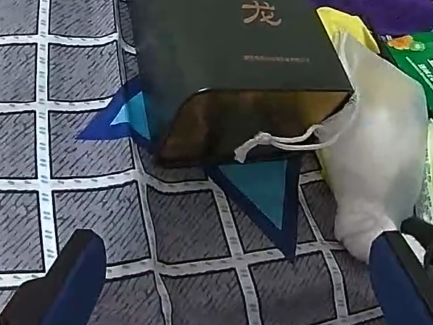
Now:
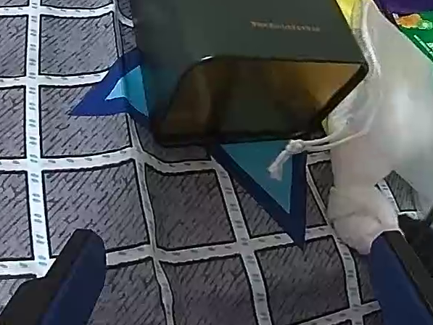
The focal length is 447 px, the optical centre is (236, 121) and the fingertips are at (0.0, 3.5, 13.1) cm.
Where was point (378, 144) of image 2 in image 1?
[366, 164]
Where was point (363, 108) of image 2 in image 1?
[351, 132]
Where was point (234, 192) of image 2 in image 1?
[230, 210]
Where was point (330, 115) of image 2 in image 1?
[320, 138]
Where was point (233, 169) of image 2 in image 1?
[229, 189]
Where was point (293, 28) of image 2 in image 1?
[283, 60]
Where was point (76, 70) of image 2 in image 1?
[82, 96]
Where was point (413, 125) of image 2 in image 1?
[399, 147]
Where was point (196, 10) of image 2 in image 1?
[193, 43]
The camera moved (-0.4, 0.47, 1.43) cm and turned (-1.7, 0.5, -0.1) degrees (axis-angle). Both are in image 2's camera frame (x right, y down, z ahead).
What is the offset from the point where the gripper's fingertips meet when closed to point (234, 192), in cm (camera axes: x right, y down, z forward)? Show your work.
Match in image 1: (230, 210)
Lens distortion: small
With the camera's turn undone = (230, 210) rotated by (1.7, -0.5, 0.1) degrees = (226, 196)
Disparity in x = 226 - 234 = -8 px, too small to triangulate
Depth ≈ 19.0 cm
Right of the camera = (x - centre x) × depth / focal length = (234 - 236) × 19.0 / 447 = -0.1 cm
Down from the camera = (y - centre y) × depth / focal length = (192 - 121) × 19.0 / 447 = 3.0 cm
Offset = (right, down, depth) - fingertips = (-0.1, 3.0, 19.0) - (0.0, 3.5, 13.1) = (-0.1, -0.5, 5.9) cm
Between the fingers? no
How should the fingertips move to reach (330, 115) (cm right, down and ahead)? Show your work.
Match in image 1: (320, 138)
Lens distortion: small
With the camera's turn undone = (320, 138) rotated by (1.7, -0.5, 0.1) degrees = (316, 125)
Disparity in x = 316 - 330 = -14 px
Pixels from centre = 316 - 236 = 80 px
Depth = (focal length × move right - pixels from centre × move ahead) / disparity = (447 × (-0.4) - 80 × 1.43) / (-14) = (-178.8 - 114.4) / (-14) = -293.2 / (-14) = 20.9 cm
Right of the camera = (x - centre x) × depth / focal length = (330 - 236) × 20.9 / 447 = 4.4 cm
Down from the camera = (y - centre y) × depth / focal length = (115 - 121) × 20.9 / 447 = -0.3 cm
Offset = (right, down, depth) - fingertips = (4.4, -0.3, 20.9) - (0.0, 3.5, 13.1) = (4.4, -3.8, 7.8) cm
Between the fingers? no
